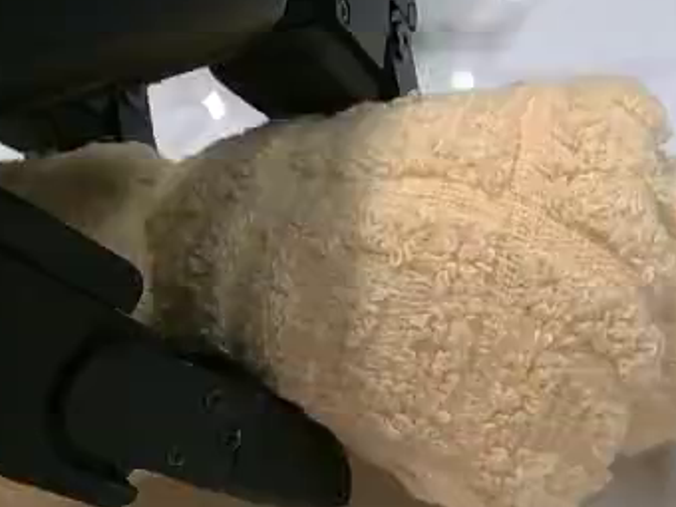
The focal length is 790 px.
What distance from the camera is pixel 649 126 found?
0.365ft

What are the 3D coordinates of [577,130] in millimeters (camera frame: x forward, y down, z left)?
(108, -17, -32)

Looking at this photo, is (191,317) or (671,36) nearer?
(191,317)

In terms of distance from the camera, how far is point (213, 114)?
301 millimetres

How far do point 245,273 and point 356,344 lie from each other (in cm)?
2.0

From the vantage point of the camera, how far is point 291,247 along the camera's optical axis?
0.107 metres

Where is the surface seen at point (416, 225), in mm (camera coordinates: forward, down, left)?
(102, -4, -10)

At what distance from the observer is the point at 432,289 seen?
0.331 feet

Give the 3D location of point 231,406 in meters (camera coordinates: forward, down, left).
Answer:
(0.103, 0.020, 0.014)

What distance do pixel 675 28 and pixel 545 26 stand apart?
0.047m

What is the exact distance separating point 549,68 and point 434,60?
1.87 inches

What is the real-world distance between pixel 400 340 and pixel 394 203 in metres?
0.018

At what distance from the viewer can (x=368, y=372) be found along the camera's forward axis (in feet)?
0.339

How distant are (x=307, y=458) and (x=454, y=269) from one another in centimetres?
3.6

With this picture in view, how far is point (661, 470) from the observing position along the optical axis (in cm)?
13.3

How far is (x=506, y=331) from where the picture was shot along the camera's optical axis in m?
0.101

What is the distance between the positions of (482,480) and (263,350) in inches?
1.34

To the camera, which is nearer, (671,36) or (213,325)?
(213,325)

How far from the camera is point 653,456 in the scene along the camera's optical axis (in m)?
0.136

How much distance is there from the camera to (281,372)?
0.358 ft
